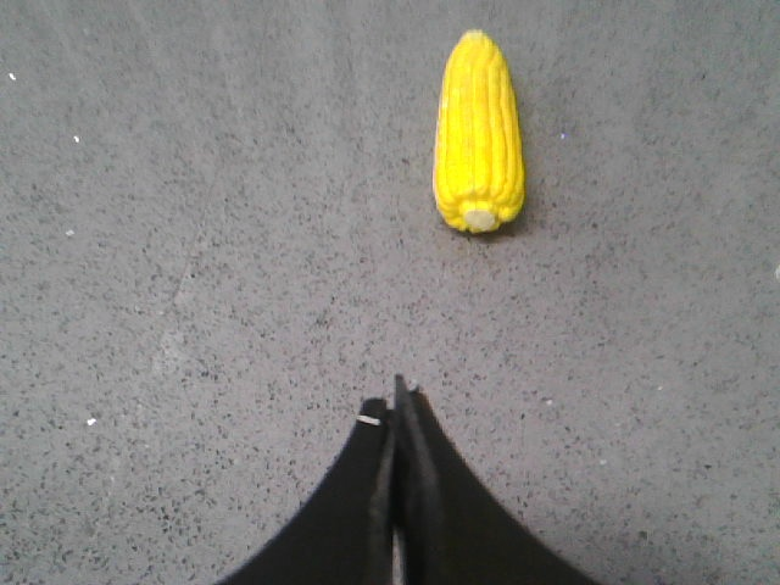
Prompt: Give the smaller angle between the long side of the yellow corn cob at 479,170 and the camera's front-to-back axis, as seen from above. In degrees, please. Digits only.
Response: 7

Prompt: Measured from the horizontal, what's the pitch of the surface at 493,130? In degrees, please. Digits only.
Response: 9

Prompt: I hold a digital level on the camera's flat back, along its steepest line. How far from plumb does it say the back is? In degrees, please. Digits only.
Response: 54

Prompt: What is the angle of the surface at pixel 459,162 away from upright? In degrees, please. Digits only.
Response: 66

